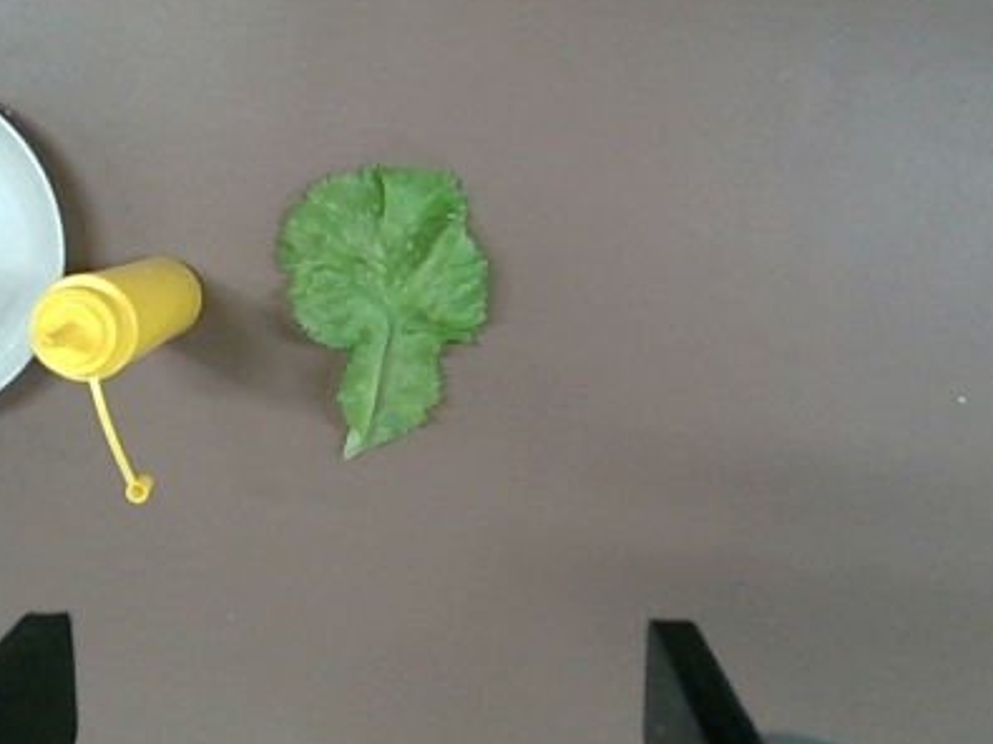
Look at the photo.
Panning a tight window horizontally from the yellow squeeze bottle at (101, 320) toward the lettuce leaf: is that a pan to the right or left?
Right
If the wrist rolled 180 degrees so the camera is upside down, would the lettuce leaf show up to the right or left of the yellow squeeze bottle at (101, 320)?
Left
